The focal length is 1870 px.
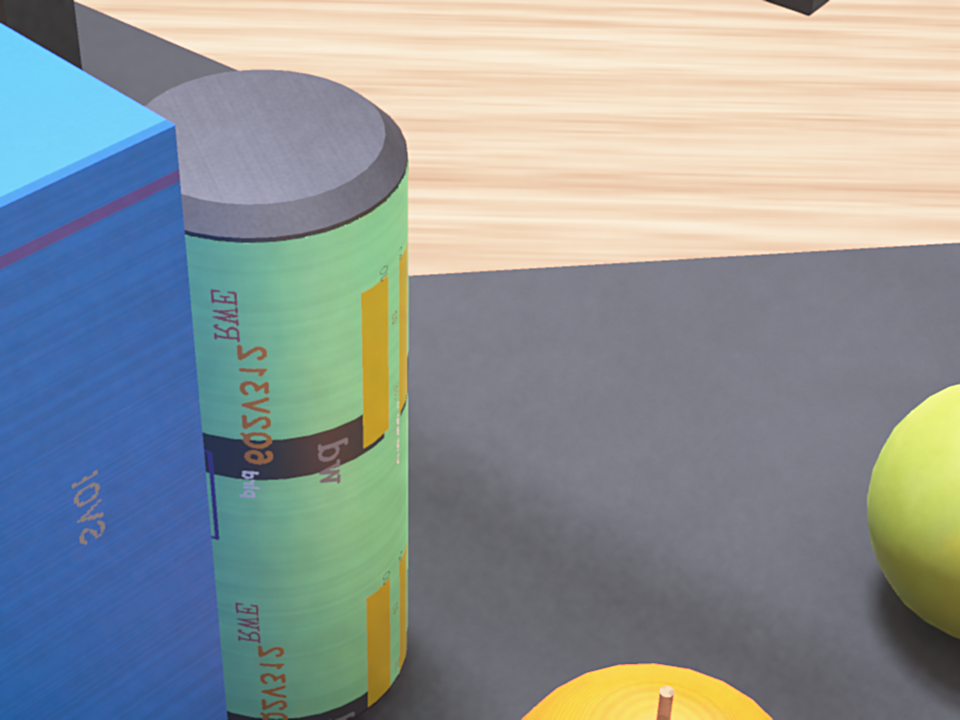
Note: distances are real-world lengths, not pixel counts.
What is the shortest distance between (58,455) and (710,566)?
0.720ft

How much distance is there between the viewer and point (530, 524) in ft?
1.463

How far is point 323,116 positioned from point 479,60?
0.973 ft

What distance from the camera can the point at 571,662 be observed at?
412 millimetres

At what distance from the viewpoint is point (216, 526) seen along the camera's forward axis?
0.352 m

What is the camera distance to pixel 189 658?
0.963ft

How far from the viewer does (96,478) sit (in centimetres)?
25.8

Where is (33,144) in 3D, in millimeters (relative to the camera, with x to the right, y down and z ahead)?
(-56, -27, 232)

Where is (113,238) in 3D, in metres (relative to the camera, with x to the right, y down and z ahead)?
(-0.047, -0.016, 0.239)

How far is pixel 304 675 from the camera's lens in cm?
37.7

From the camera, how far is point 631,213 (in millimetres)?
553

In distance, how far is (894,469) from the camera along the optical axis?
0.403m

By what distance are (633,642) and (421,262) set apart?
6.08 inches

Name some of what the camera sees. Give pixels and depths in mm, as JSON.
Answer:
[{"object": "can", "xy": [300, 382], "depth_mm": 330}]

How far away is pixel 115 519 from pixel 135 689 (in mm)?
35

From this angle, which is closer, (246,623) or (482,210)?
(246,623)

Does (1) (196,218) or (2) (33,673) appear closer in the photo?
(2) (33,673)

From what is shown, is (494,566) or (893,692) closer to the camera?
(893,692)
